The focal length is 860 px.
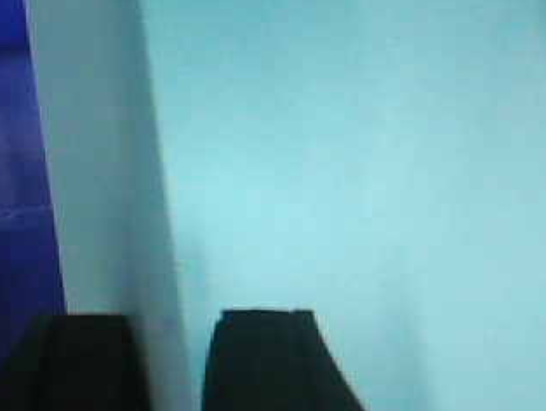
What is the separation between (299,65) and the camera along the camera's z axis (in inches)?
8.90

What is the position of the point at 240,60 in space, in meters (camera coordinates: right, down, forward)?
(-0.008, -0.038, 0.224)

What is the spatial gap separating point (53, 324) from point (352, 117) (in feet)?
0.443

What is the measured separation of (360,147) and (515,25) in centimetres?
5.8

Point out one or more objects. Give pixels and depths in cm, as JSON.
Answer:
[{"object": "pale blue bin", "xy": [439, 145], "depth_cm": 23.4}]

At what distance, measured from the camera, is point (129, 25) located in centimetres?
11.9

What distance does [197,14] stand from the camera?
0.221 m

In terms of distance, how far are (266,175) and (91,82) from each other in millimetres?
84

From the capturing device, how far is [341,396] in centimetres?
9.3

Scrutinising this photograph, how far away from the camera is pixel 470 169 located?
0.237m

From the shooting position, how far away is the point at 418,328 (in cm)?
23.1

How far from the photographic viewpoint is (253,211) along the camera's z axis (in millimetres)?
223

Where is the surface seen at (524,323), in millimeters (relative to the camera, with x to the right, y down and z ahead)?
(64, 30, 239)

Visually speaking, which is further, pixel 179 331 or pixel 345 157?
pixel 345 157

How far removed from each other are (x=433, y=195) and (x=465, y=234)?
1.3 centimetres

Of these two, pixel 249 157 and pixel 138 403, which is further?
pixel 249 157

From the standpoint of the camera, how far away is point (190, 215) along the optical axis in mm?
219

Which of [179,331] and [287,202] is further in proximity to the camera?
[287,202]
